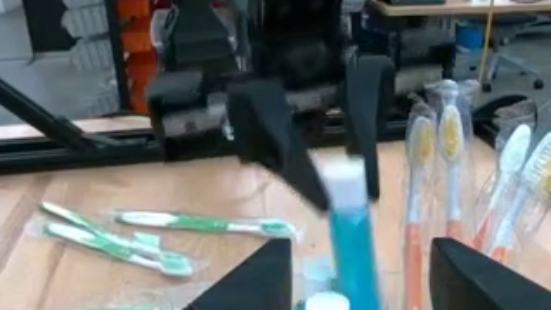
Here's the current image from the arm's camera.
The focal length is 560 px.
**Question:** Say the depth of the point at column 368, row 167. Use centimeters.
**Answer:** 29.1 cm.

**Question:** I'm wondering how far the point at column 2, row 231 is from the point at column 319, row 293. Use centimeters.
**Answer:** 39.1 cm.

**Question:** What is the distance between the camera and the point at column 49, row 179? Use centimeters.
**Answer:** 66.4 cm.

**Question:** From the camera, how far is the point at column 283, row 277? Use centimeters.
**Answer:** 8.8 cm.

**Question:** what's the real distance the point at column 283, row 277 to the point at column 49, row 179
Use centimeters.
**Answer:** 63.3 cm.

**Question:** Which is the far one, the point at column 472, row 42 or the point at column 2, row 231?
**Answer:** The point at column 472, row 42.

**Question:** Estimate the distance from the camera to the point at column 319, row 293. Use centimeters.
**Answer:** 28.9 cm.

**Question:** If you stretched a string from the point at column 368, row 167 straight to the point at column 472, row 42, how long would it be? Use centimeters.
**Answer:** 363.1 cm.

